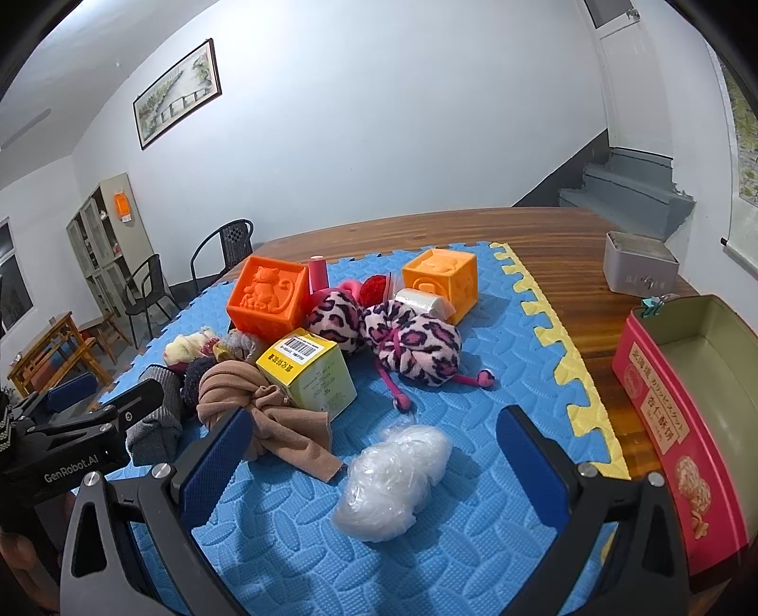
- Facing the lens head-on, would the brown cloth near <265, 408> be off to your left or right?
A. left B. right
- B
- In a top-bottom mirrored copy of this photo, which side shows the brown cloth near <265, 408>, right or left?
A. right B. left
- B
